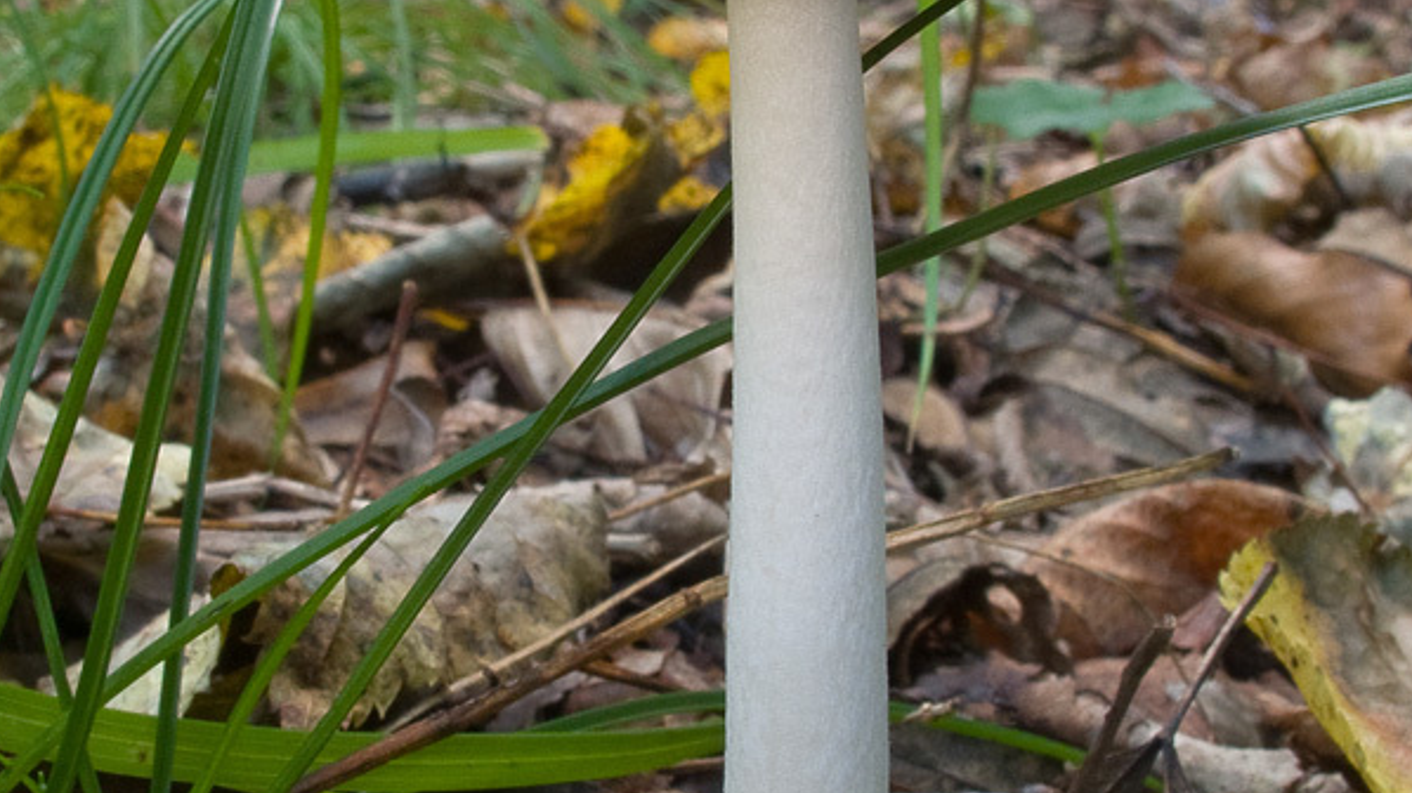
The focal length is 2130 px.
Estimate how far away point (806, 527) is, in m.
0.18
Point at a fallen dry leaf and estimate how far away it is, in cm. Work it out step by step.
Location: (463, 612)
Endpoints: (275, 683), (600, 527)
Apparent span = √((600 - 275)² + (683 - 527)²) = 361 px
Physical span ≈ 4.0 cm
Depth = focal length × physical span / apparent span = 2130 × 4.0 / 361 = 23.6 cm
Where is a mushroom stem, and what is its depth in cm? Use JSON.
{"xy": [803, 600], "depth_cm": 17.9}
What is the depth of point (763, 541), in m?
0.18
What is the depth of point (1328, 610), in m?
0.24
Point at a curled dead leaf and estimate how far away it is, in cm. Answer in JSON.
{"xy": [1309, 303], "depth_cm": 33.8}
